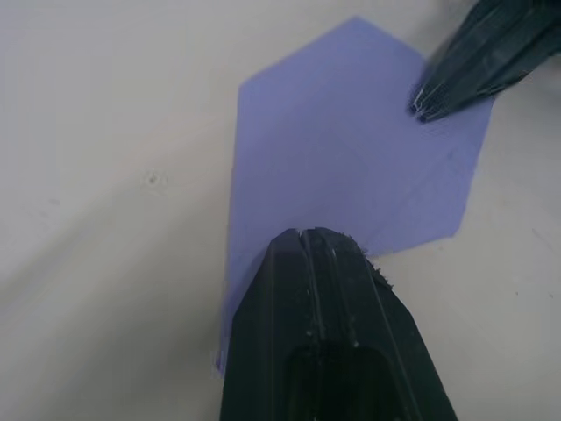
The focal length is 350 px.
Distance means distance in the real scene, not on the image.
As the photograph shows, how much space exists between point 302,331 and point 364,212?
5.6cm

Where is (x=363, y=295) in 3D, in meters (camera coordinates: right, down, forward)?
(0.015, 0.016, 0.063)

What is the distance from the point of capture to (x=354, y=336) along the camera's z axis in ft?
0.18

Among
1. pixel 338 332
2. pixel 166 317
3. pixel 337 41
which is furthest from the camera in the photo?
pixel 337 41

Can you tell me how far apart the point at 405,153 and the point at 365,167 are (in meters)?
0.01

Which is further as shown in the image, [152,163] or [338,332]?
[152,163]

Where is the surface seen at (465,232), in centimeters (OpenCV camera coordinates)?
(6.1, 0.8, 11.2)

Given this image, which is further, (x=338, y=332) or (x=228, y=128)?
(x=228, y=128)

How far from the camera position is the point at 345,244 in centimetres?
7.5

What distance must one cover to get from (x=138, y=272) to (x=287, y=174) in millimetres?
52

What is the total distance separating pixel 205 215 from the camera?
0.343ft

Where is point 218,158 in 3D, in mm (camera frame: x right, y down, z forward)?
(-20, -17, 112)

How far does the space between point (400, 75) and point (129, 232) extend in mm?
106

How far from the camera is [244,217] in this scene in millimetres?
100

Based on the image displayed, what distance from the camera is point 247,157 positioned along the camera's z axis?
0.11 m

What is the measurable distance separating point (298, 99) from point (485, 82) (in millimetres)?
62

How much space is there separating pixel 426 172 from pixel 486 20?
55mm

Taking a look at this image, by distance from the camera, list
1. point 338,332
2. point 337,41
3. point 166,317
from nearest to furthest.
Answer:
point 338,332 < point 166,317 < point 337,41

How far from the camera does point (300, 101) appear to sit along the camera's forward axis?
118 mm

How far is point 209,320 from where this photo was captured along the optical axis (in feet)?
0.30

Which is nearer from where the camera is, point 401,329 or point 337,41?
point 401,329

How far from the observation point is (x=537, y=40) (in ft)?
0.36

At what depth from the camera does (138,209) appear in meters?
0.11
